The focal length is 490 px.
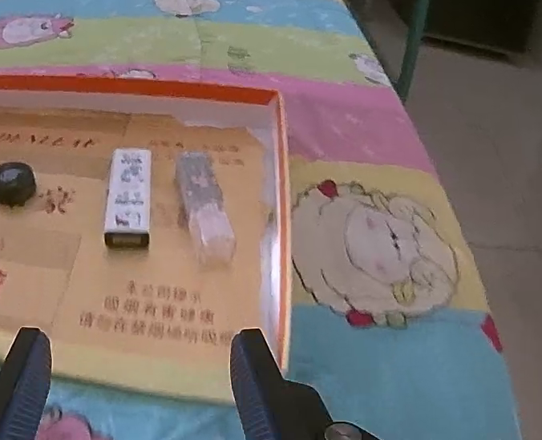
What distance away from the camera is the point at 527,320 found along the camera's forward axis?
38.39 inches

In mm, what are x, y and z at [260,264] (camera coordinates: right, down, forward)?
(-5, 24, 272)

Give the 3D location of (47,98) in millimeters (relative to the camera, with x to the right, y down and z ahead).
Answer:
(-171, -97, 350)

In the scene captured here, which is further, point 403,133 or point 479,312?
point 403,133

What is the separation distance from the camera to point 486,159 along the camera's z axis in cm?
139.7

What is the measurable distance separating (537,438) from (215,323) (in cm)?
84.5

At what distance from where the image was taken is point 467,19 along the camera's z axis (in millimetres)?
1910

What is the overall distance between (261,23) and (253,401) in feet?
1.690

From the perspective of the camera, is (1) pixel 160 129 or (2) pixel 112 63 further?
(2) pixel 112 63

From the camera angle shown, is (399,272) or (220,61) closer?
(399,272)

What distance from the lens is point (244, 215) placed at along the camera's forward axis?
0.974 feet

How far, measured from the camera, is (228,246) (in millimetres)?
262

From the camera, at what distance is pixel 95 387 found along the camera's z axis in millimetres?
204

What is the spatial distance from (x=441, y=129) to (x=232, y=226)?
1344mm

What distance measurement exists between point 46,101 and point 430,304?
31.2 centimetres

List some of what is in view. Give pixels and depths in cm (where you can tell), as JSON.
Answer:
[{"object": "orange-rimmed cardboard tray", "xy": [281, 185], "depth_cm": 29.0}, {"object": "white box", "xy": [128, 197], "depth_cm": 27.5}, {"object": "clear packet", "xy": [201, 197]}, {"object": "black round tape", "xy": [12, 181], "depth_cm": 26.8}]

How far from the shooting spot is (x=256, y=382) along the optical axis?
9.7 cm

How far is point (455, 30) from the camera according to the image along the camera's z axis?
1.943 metres
